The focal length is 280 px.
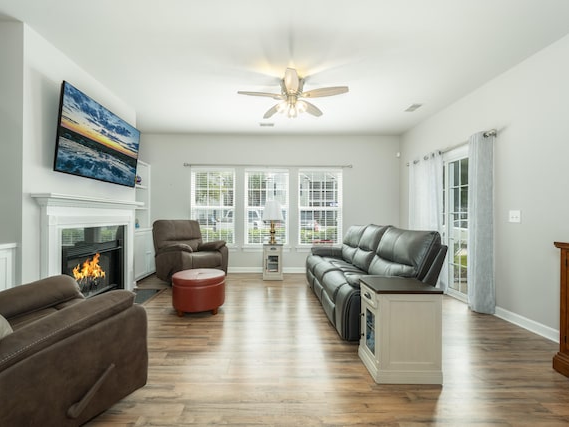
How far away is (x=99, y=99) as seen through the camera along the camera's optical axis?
3.42 m

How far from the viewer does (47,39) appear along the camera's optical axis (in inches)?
100

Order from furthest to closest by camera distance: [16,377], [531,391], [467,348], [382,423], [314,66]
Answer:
[314,66]
[467,348]
[531,391]
[382,423]
[16,377]

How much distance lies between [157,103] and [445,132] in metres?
4.30

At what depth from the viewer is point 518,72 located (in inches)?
125

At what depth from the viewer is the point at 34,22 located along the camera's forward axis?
2.32 meters

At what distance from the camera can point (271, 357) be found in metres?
2.31

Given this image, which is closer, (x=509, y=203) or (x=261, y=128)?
(x=509, y=203)

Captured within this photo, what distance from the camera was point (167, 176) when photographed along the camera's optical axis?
551 cm

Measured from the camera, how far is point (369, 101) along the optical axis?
13.3 feet

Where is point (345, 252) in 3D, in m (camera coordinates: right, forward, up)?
(0.93, 4.44, -0.60)

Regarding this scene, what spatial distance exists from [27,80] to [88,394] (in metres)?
2.66

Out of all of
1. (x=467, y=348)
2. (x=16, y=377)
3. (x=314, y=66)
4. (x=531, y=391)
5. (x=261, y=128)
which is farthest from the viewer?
(x=261, y=128)

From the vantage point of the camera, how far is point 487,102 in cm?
359

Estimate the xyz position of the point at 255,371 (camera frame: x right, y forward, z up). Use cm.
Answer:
(-22, 209, -117)

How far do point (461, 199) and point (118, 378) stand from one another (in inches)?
174

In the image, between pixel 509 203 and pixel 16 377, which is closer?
pixel 16 377

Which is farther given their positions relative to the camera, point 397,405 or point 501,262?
point 501,262

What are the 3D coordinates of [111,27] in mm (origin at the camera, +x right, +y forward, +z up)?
(-1508, 2387, 1617)

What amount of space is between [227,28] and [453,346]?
3437mm

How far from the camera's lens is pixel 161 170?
5.50 meters

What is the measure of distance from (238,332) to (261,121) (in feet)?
11.3

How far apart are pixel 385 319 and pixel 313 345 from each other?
0.85 metres
